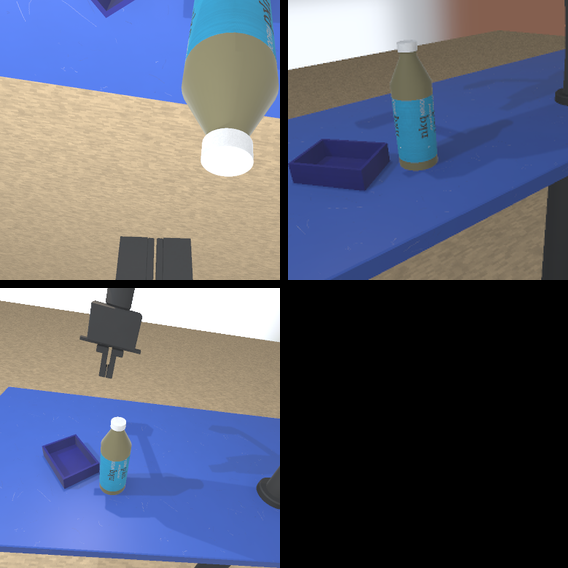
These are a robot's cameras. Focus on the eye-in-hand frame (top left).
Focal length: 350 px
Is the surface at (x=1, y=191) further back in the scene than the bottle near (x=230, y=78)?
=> yes
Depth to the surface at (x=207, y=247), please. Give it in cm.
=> around 238.8cm
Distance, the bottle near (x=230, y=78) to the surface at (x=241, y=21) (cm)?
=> around 5.0cm
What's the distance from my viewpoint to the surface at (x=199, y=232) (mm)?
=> around 2228mm
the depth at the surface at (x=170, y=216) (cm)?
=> around 212.2cm
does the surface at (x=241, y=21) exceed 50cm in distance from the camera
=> no
